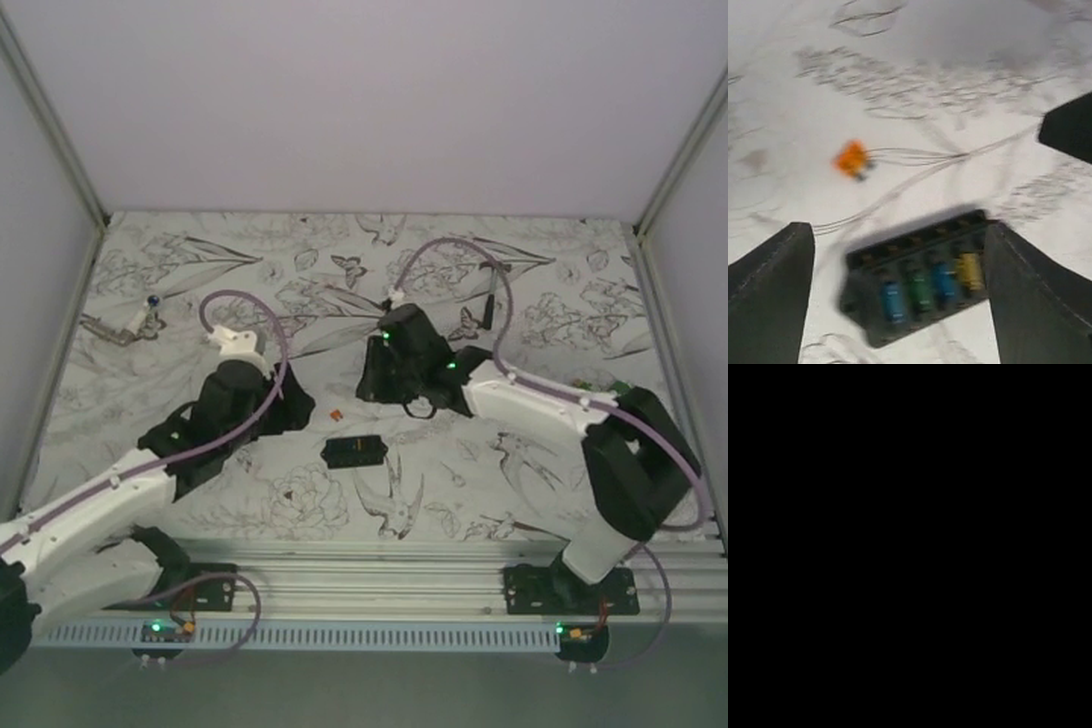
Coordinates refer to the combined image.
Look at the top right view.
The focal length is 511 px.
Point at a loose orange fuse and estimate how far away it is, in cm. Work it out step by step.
Pixel: (851, 161)
Endpoints: (843, 174), (865, 148)
Span in the image = sqrt((865 - 843)^2 + (174 - 148)^2) = 34 px
Actual span ≈ 1.9 cm
Distance from the camera = focal length * actual span / span in the image = 511 * 1.9 / 34 = 28.6 cm
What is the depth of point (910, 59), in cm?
31.0
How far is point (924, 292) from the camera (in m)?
0.25
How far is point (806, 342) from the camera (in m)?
0.26
